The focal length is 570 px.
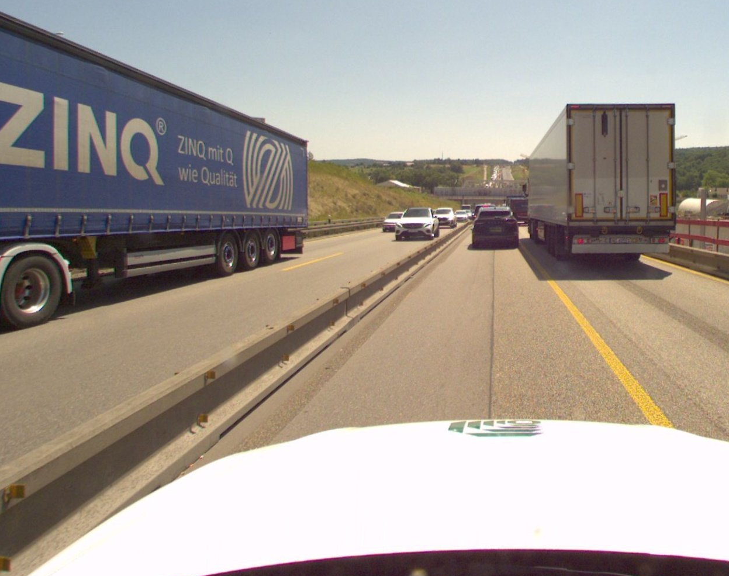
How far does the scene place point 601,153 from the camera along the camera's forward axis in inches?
472

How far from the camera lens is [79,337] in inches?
319

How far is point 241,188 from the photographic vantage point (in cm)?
1476

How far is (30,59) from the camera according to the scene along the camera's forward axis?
8.34 m

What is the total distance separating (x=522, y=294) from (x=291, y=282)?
5.18 m

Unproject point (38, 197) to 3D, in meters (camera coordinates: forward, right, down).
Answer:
(8.69, -4.23, -1.27)

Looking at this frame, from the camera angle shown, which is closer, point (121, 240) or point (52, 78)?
point (52, 78)

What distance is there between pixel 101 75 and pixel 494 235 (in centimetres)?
1383

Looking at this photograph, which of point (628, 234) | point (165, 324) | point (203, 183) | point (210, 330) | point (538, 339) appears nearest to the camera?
point (538, 339)

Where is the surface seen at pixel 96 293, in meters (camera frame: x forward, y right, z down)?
(10.11, -4.01, 0.00)

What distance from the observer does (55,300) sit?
9403mm

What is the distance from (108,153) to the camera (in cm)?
1000

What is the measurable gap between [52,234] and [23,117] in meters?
1.61

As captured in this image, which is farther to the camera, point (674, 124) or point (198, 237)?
point (198, 237)

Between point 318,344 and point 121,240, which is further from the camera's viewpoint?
point 121,240

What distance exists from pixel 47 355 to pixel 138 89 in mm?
5444

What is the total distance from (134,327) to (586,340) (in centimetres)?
585

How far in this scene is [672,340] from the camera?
6080 millimetres

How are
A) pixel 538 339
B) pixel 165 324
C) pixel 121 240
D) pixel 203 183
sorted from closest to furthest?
1. pixel 538 339
2. pixel 165 324
3. pixel 121 240
4. pixel 203 183

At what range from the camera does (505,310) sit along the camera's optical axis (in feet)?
27.3

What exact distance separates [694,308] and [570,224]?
502cm

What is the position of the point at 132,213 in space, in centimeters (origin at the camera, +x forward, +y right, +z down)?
(1070, -378, -132)

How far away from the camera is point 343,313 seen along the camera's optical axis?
7621mm
